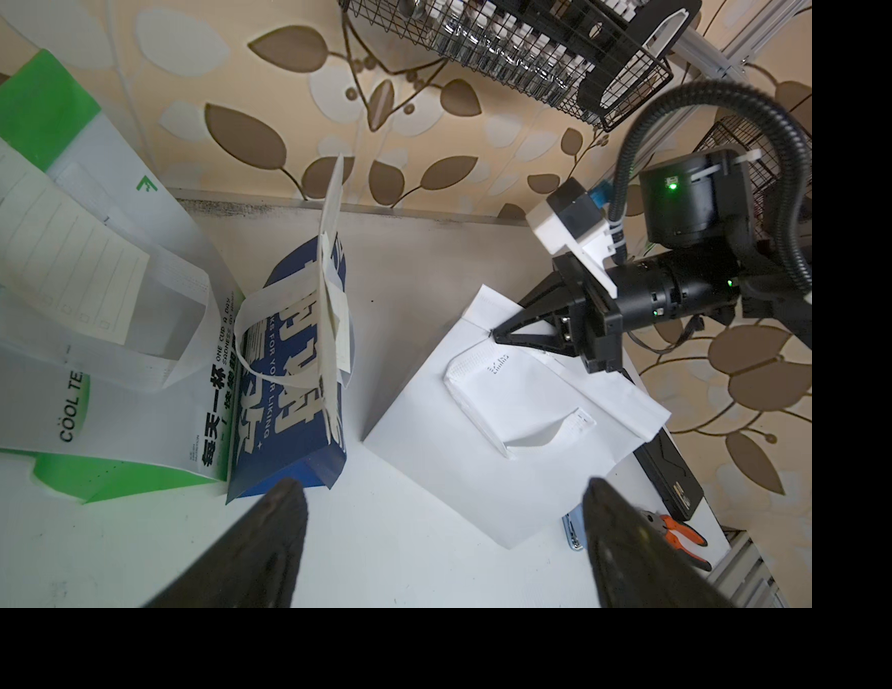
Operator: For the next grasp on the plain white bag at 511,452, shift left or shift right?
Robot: Right.
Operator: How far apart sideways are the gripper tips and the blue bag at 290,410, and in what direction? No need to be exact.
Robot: 123mm to the left.
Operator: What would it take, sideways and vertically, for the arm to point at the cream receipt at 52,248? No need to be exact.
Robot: 221mm to the left and 27mm up.
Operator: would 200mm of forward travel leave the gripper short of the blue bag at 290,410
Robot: No.
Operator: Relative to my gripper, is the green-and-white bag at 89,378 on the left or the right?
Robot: Left.
